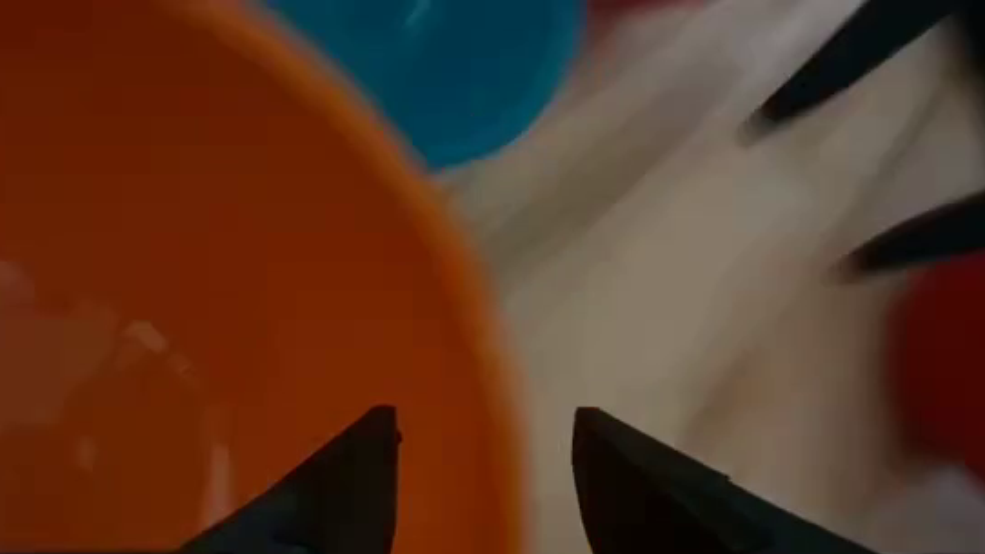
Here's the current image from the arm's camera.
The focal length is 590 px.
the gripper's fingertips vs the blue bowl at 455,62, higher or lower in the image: lower
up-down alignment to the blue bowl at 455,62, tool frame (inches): up 3.0
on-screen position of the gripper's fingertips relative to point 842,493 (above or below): above
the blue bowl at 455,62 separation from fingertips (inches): 6.2
